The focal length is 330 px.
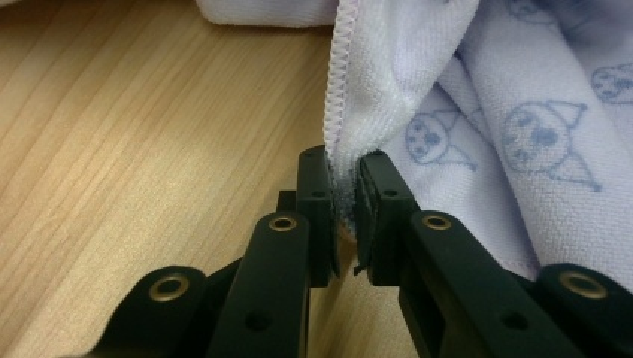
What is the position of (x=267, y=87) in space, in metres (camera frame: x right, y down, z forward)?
(-0.019, -0.036, 0.126)

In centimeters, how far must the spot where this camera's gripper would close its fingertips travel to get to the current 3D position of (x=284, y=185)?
2.1

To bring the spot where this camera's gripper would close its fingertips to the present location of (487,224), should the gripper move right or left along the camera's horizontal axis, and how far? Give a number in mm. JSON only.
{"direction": "right", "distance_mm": 45}

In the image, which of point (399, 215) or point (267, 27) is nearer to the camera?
point (399, 215)

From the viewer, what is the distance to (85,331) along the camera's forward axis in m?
0.09

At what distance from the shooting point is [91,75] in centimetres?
12.2

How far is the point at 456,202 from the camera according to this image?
0.344 ft

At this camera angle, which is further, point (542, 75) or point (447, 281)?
point (542, 75)

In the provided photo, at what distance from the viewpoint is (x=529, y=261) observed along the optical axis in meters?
0.10

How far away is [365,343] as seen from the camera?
3.89 inches

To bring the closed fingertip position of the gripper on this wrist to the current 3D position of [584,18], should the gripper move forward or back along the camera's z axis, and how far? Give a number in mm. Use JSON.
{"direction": "forward", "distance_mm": 25}

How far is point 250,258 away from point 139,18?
12.3cm

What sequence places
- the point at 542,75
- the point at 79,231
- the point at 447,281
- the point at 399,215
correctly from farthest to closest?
the point at 542,75 > the point at 79,231 > the point at 399,215 > the point at 447,281

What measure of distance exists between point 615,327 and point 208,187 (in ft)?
0.34

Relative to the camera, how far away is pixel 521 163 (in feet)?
0.34

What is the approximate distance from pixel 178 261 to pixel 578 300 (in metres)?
0.10

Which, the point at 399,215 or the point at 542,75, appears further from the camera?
the point at 542,75

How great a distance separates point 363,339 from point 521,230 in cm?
6.0

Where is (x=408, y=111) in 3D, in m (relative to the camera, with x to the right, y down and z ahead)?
(0.029, -0.022, 0.103)

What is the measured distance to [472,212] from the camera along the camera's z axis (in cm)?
10.4

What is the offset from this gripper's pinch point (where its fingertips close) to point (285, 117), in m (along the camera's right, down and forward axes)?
(-0.021, -0.025, 0.011)

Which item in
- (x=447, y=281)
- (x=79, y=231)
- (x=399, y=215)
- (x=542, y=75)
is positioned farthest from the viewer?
(x=542, y=75)

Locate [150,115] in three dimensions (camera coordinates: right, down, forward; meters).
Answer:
(-0.061, -0.023, 0.118)

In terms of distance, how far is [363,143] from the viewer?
100 millimetres

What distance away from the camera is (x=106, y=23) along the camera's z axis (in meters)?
0.13

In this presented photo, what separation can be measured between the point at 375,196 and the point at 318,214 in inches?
0.59

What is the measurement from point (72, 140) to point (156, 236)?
4.7 cm
